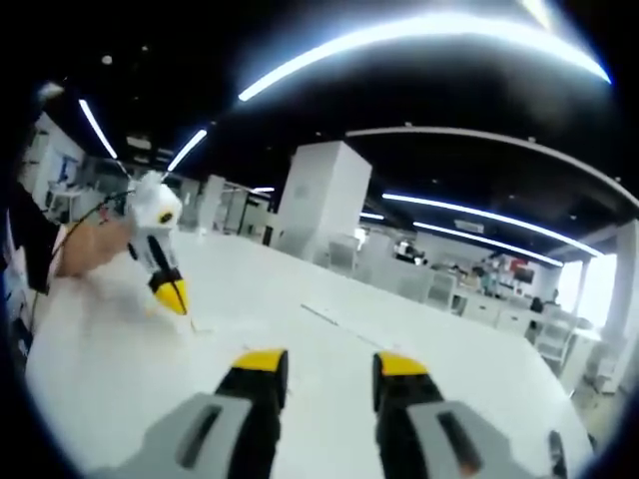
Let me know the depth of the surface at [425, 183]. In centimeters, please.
350.1 cm

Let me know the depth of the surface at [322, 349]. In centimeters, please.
30.6 cm

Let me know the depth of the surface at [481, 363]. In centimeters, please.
31.8 cm

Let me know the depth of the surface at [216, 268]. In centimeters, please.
58.4 cm

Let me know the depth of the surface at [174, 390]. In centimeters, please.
12.6 cm

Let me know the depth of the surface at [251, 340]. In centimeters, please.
27.5 cm

